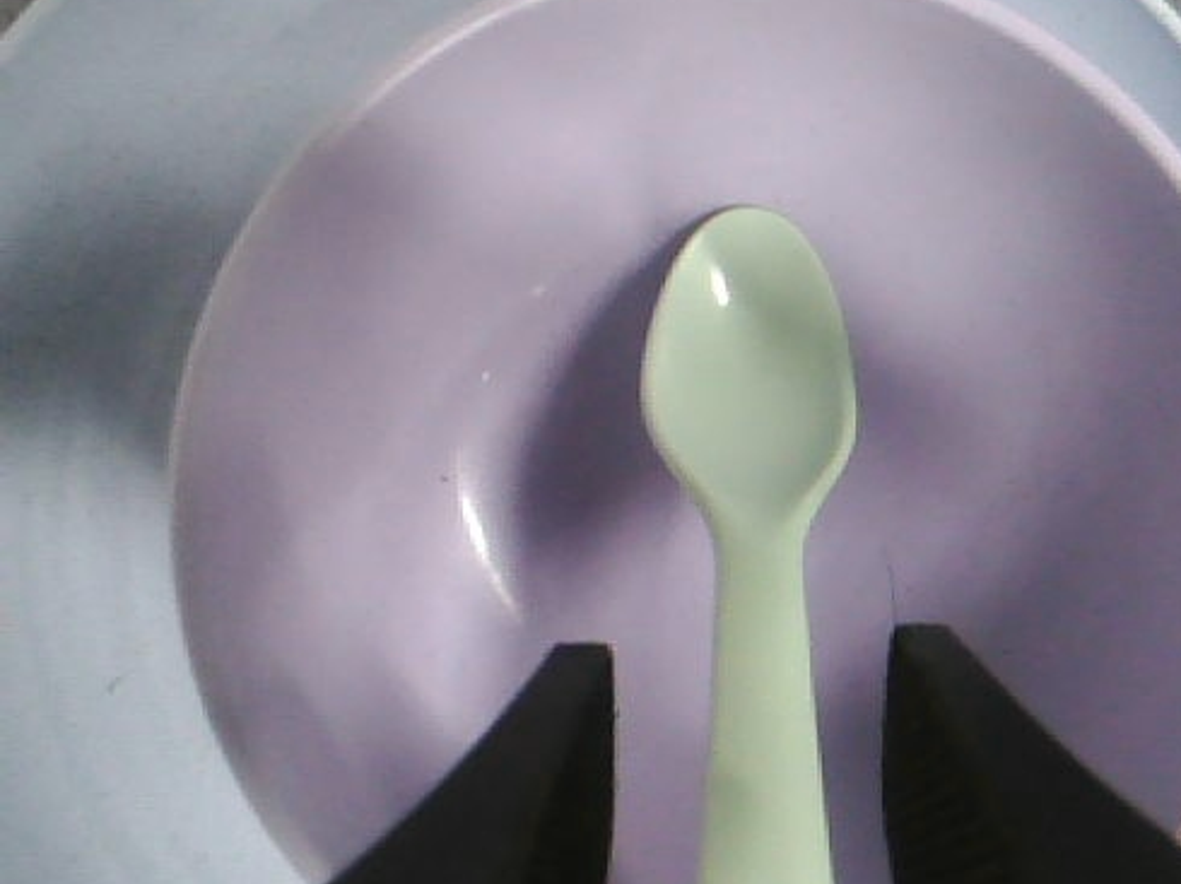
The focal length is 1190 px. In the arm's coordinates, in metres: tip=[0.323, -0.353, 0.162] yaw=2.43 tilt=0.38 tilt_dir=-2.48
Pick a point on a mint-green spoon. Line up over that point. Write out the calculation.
Mint-green spoon: at (750, 403)
Spot straight below the gripper: (728, 649)
Error right in the image ≈ 0.006 m
Error up in the image ≈ 0.031 m
Image right, in the arm's axes = (cos(yaw), sin(yaw)) = (cos(2.43), sin(2.43)) = (-0.757, 0.653)
Image up, in the arm's axes = (-sin(yaw), cos(yaw)) = (-0.653, -0.757)
Move = error right × image right + error up × image up = 0.006 × (-0.757, 0.653) + 0.031 × (-0.653, -0.757) = (-0.025, -0.020) m
Goal = tip + move = (0.323, -0.353) + (-0.025, -0.020) = (0.298, -0.373) m
Length of the move = √((-0.025)² + (-0.020)²) = 0.032 m
Lined up to begin with (within 0.02 m)? 0.032 ≥ 0.02, so no
